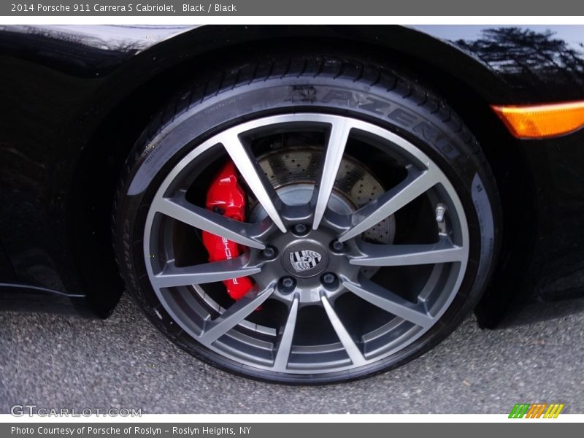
[request] width of the black tire, in feet? Leave out the unit.
[reply] 1.9
[request] Distance between the black tire seen at 309,95 and the brake rotor seen at 345,187 please
(in feet) Leave out the unit.
[reply] 0.8
[request] Tell me if the wheel center cap seen at 305,258 would slide into a 0.5 feet opening without touching the sides.
[reply] Yes.
[request] Give an estimate of the distance between the red brake caliper seen at 231,209 and the wheel center cap seen at 305,258. (in feet) Leave out the unit.
[reply] 0.5
